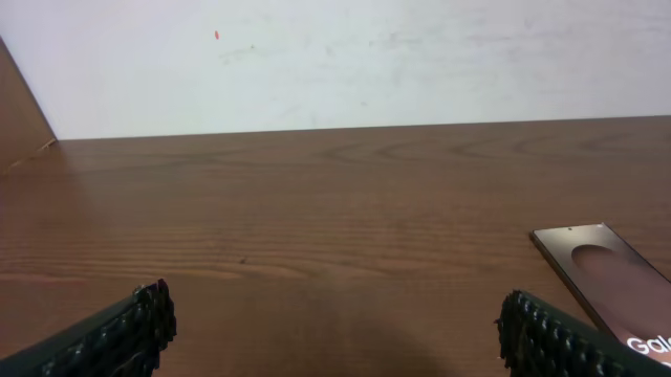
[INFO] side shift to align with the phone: Right: 23 cm.
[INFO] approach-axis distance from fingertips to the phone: 14 cm.
